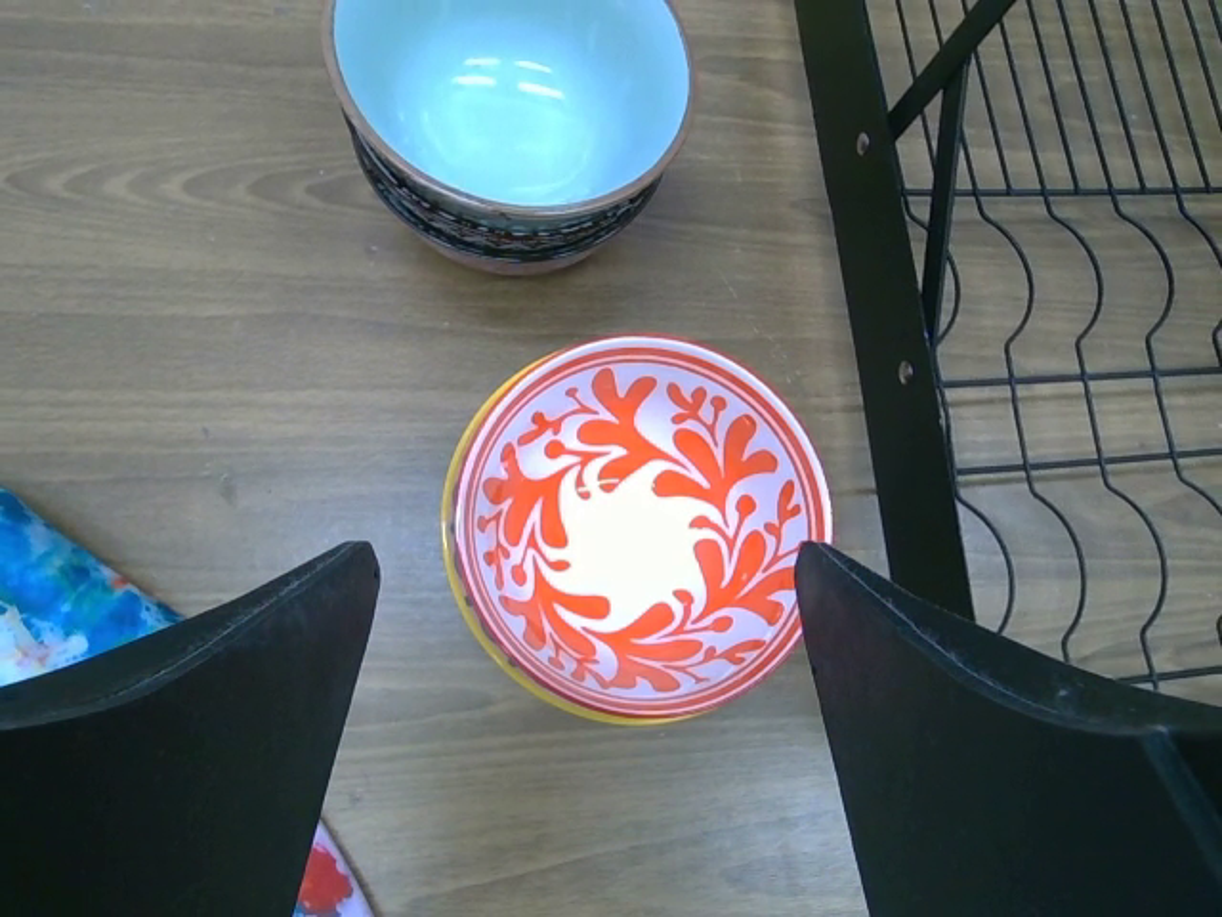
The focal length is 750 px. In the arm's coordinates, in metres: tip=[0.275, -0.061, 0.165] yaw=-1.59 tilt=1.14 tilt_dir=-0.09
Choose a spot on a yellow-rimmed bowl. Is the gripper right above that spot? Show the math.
Yellow-rimmed bowl: at (459, 583)
Where the gripper would land: (553, 603)
Error right in the image ≈ -0.029 m
Error up in the image ≈ 0.004 m
Image right, in the arm's axes = (cos(yaw), sin(yaw)) = (cos(-1.59), sin(-1.59)) = (-0.019, -1.000)
Image up, in the arm's axes = (-sin(yaw), cos(yaw)) = (1.000, -0.019)
Move = error right · image right + error up · image up = -0.029 · (-0.019, -1.000) + 0.004 · (1.000, -0.019) = (0.005, 0.029) m
New position = tip + move = (0.275, -0.061) + (0.005, 0.029) = (0.280, -0.032) m
Distance to move = √(0.005² + 0.029²) = 0.029 m
Lined up (within 0.02 m)? 0.029 ≥ 0.02, so no
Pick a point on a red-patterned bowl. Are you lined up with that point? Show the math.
Red-patterned bowl: at (640, 526)
Where the gripper would land: (553, 603)
Error right in the image ≈ 0.031 m
Error up in the image ≈ 0.029 m
Image right, in the arm's axes = (cos(yaw), sin(yaw)) = (cos(-1.59), sin(-1.59)) = (-0.019, -1.000)
Image up, in the arm's axes = (-sin(yaw), cos(yaw)) = (1.000, -0.019)
Move = error right · image right + error up · image up = 0.031 · (-0.019, -1.000) + 0.029 · (1.000, -0.019) = (0.028, -0.032) m
New position = tip + move = (0.275, -0.061) + (0.028, -0.032) = (0.303, -0.093) m
Distance to move = √(0.028² + (-0.032)²) = 0.043 m
Lined up (within 0.02 m)? 0.043 ≥ 0.02, so no
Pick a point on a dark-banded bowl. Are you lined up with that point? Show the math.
Dark-banded bowl: at (487, 226)
Where the gripper would land: (553, 603)
Error right in the image ≈ -0.025 m
Error up in the image ≈ 0.119 m
Image right, in the arm's axes = (cos(yaw), sin(yaw)) = (cos(-1.59), sin(-1.59)) = (-0.019, -1.000)
Image up, in the arm's axes = (-sin(yaw), cos(yaw)) = (1.000, -0.019)
Move = error right · image right + error up · image up = -0.025 · (-0.019, -1.000) + 0.119 · (1.000, -0.019) = (0.119, 0.023) m
New position = tip + move = (0.275, -0.061) + (0.119, 0.023) = (0.394, -0.038) m
Distance to move = √(0.119² + 0.023²) = 0.121 m
Lined up (within 0.02 m)? 0.121 ≥ 0.02, so no
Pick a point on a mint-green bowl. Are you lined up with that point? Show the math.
Mint-green bowl: at (506, 106)
Where the gripper would land: (553, 603)
Error right in the image ≈ -0.020 m
Error up in the image ≈ 0.176 m
Image right, in the arm's axes = (cos(yaw), sin(yaw)) = (cos(-1.59), sin(-1.59)) = (-0.019, -1.000)
Image up, in the arm's axes = (-sin(yaw), cos(yaw)) = (1.000, -0.019)
Move = error right · image right + error up · image up = -0.020 · (-0.019, -1.000) + 0.176 · (1.000, -0.019) = (0.176, 0.017) m
New position = tip + move = (0.275, -0.061) + (0.176, 0.017) = (0.451, -0.044) m
Distance to move = √(0.176² + 0.017²) = 0.177 m
Lined up (within 0.02 m)? 0.177 ≥ 0.02, so no
